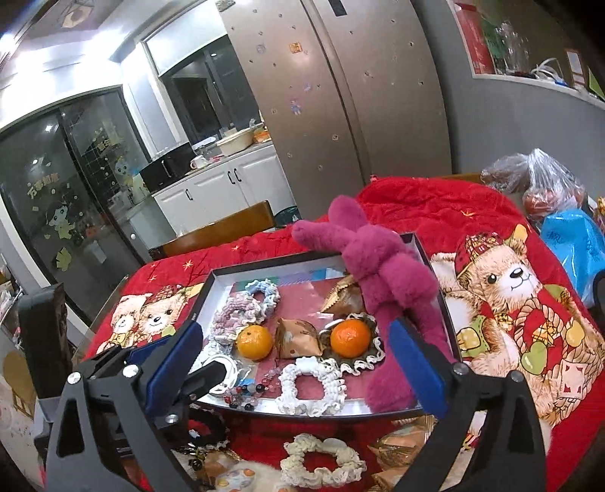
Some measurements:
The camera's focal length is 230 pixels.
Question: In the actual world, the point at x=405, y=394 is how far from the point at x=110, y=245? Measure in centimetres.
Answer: 212.0 centimetres

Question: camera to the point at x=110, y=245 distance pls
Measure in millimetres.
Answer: 1484 millimetres

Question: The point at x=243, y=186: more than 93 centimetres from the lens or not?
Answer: yes

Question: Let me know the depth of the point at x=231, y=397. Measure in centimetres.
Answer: 20.8 centimetres

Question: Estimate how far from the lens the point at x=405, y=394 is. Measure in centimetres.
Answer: 13.9 centimetres

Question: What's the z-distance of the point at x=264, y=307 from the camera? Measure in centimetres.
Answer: 28.1 centimetres

